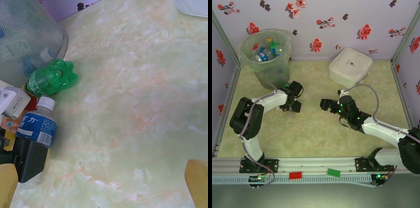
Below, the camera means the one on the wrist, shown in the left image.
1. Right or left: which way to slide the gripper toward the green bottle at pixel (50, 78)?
left
